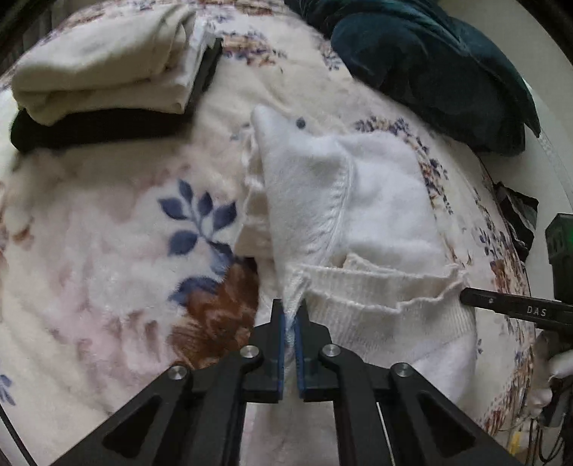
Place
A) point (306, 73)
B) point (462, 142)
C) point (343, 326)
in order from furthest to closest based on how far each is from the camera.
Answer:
point (462, 142)
point (306, 73)
point (343, 326)

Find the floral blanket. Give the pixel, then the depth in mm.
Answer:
[95,252], 142 mm

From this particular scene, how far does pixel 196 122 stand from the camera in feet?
0.764

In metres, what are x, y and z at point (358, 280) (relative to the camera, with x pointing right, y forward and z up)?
(0.053, 0.164, -0.035)

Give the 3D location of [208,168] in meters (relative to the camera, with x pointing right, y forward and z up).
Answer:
(-0.077, 0.213, 0.064)

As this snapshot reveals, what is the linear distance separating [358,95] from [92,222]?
0.487m

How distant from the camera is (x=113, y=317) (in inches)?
5.05

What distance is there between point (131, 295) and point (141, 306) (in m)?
0.012

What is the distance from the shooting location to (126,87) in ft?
0.485

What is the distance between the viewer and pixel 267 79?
12.13 inches

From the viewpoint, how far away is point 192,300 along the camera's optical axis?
15.9 cm

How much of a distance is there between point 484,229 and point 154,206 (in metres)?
0.622

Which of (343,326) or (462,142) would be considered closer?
(343,326)

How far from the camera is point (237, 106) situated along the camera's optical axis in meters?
0.262

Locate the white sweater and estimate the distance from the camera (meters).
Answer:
[360,214], 0.212 meters

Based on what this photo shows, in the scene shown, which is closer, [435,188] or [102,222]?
[102,222]

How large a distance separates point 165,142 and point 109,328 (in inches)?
7.34

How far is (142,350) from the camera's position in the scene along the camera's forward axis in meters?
0.127

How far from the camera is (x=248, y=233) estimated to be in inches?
7.28
